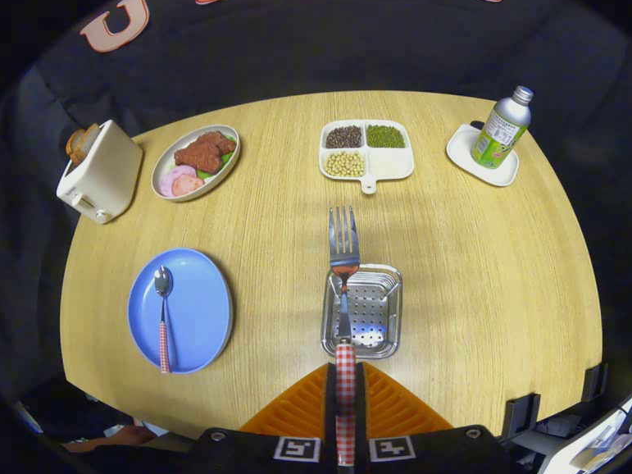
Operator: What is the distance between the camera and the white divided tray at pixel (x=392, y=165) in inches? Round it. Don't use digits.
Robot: sixteen inches
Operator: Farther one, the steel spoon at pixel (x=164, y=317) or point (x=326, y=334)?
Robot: the steel spoon at pixel (x=164, y=317)
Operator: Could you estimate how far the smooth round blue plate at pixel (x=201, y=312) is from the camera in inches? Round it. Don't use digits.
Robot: fourteen inches
